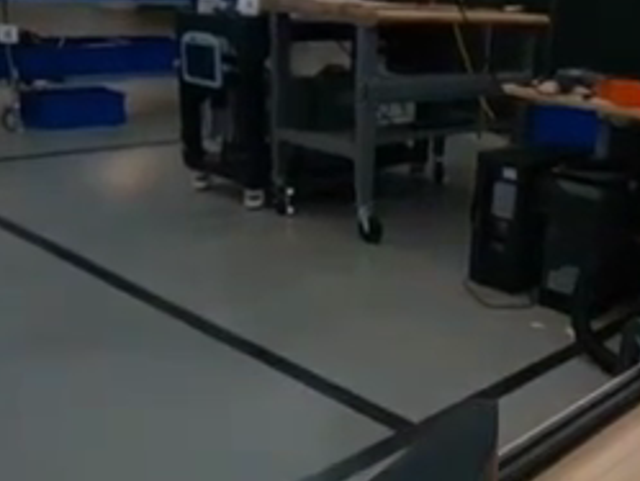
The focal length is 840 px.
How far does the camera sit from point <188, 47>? 4.65 meters.
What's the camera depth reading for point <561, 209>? 3.16 meters.
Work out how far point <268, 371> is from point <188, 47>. 2.43 meters.
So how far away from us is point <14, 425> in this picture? 2.44 meters.
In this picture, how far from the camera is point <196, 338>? 2.96 meters.
